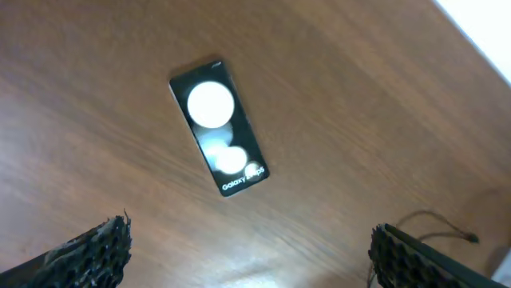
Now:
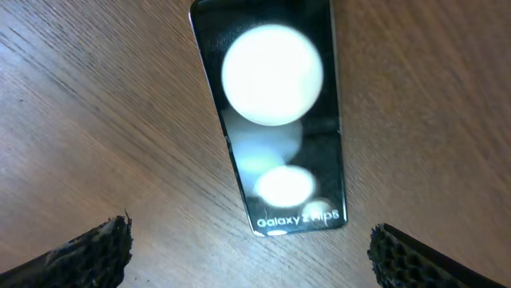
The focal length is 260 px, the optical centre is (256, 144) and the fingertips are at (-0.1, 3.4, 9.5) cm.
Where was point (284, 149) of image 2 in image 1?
[225, 138]
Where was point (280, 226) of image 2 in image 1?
[236, 186]
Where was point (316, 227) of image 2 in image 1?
[255, 181]
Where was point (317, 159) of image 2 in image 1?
[243, 139]
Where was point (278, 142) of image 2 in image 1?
[222, 135]
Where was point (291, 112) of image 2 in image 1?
[224, 118]
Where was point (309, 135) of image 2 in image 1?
[235, 128]
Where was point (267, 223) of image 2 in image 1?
[228, 186]
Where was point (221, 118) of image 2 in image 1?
[192, 129]
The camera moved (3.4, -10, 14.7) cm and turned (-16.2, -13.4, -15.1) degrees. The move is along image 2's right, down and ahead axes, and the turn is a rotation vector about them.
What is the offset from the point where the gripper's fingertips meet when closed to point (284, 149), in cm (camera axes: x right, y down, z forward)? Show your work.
In image 1: (225, 138)
Lens distortion: small
Without the rotation = (225, 138) rotated by (16.2, 13.4, 15.1) degrees = (299, 62)
Shift in y = 62 - 149 = -87 px
Pixels from centre = 62 - 144 = -82 px
Depth = (focal length * move down - pixels from centre * move ahead) / shift = (260 * (-10) - (-82) * 14.7) / (-87) = (-2600 - (-1205.4)) / (-87) = -1394.6 / (-87) = 16.0 cm
Right of the camera = (x - centre x) * depth / focal length = (284 - 256) * 16.0 / 260 = 1.7 cm
Down from the camera = (y - centre y) * depth / focal length = (149 - 144) * 16.0 / 260 = 0.3 cm
Offset = (right, down, depth) - fingertips = (1.7, 0.3, 16.0) - (-0.1, 3.4, 9.5) = (1.8, -3.1, 6.5) cm
Between the fingers? no
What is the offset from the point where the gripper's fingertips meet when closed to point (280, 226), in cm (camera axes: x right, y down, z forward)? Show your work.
In image 1: (236, 186)
Lens distortion: small
Without the rotation = (236, 186) rotated by (16.2, 13.4, 15.1) degrees = (296, 114)
Shift in y = 114 - 226 = -112 px
Pixels from centre = 114 - 144 = -30 px
Depth = (focal length * move down - pixels from centre * move ahead) / shift = (260 * (-10) - (-30) * 14.7) / (-112) = (-2600 - (-441)) / (-112) = -2159 / (-112) = 19.3 cm
Right of the camera = (x - centre x) * depth / focal length = (280 - 256) * 19.3 / 260 = 1.8 cm
Down from the camera = (y - centre y) * depth / focal length = (226 - 144) * 19.3 / 260 = 6.1 cm
Offset = (right, down, depth) - fingertips = (1.8, 6.1, 19.3) - (-0.1, 3.4, 9.5) = (1.9, 2.7, 9.8) cm
Between the fingers? no
